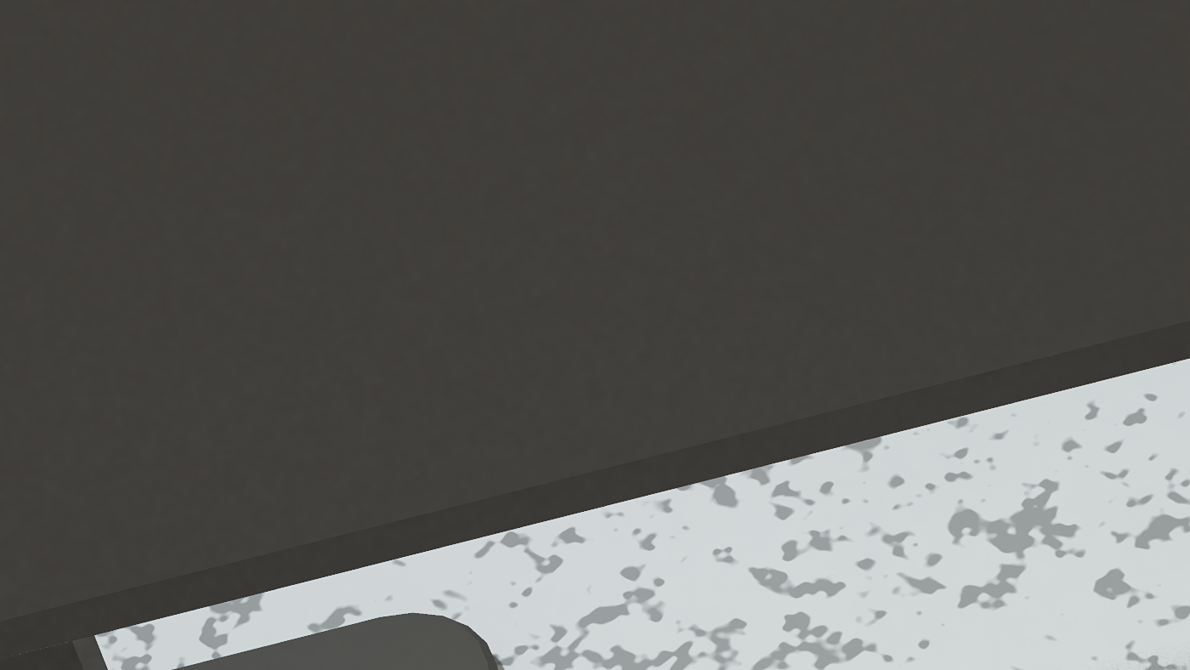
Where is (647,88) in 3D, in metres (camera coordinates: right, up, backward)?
(0.010, 0.048, -0.738)

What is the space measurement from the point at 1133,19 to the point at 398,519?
0.606ft

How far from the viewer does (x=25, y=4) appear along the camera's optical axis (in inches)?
27.64

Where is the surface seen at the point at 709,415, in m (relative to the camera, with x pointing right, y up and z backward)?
(0.024, -0.017, -0.795)

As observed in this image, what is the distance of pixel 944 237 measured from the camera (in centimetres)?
77.4

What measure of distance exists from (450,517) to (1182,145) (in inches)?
6.69

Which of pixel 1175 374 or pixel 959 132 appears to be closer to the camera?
pixel 959 132

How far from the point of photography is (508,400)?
2.570 ft

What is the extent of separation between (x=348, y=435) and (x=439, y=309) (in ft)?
0.12

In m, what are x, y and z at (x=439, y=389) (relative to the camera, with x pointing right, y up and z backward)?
(-0.032, -0.011, -0.778)

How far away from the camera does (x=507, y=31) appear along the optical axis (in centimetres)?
72.4

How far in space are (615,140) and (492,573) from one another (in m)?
0.24

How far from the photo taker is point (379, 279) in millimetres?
757

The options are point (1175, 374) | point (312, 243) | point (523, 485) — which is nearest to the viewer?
point (312, 243)

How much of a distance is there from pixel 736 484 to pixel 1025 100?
231 millimetres

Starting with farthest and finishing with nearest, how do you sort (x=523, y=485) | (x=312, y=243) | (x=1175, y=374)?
(x=1175, y=374) > (x=523, y=485) > (x=312, y=243)

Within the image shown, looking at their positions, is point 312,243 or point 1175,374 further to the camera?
point 1175,374

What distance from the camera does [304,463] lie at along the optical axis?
2.576 ft

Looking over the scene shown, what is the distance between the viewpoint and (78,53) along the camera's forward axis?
0.71 m

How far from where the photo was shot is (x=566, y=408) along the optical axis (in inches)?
30.99

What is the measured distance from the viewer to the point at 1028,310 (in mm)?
791

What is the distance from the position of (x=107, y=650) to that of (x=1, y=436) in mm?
204

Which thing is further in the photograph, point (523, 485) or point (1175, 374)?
point (1175, 374)
